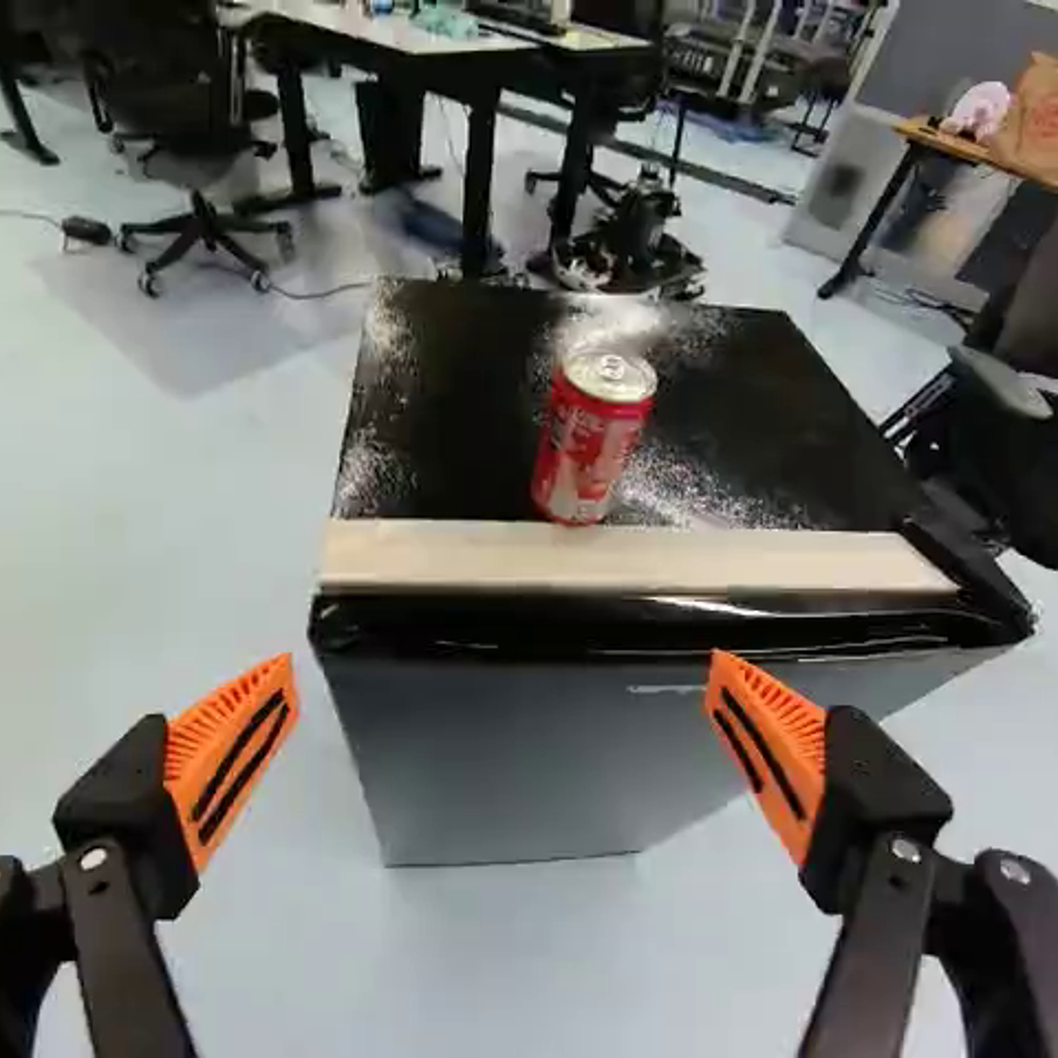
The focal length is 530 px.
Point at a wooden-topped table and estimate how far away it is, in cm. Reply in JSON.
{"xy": [977, 148], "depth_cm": 203.4}
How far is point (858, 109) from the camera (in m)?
2.514
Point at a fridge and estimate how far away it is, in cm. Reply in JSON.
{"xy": [547, 715], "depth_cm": 37.7}
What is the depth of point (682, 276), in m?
2.268
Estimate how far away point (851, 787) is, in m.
0.116
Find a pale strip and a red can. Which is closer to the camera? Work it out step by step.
Pale strip: at (635, 563), depth ~ 33.7 cm
Red can: at (591, 437), depth ~ 29.4 cm
Compare the depths: 29.4 < 33.7
Closer to the camera: red can
